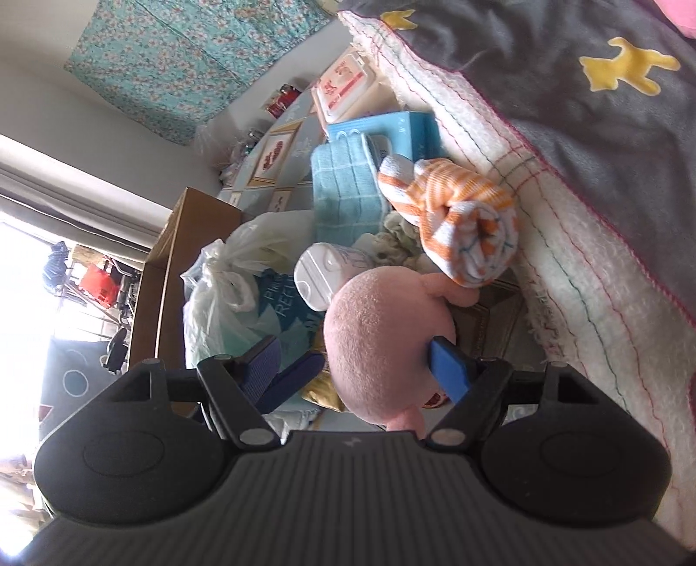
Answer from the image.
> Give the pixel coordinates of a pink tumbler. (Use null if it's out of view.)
null
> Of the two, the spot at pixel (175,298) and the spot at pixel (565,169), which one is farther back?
spot at pixel (175,298)
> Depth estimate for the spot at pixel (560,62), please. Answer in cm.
16.1
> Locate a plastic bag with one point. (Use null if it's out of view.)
(226,278)
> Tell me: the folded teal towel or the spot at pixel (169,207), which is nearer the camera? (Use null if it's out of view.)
folded teal towel
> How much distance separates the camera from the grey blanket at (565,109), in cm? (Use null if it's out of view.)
14.9
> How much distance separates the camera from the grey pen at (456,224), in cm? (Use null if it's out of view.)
null
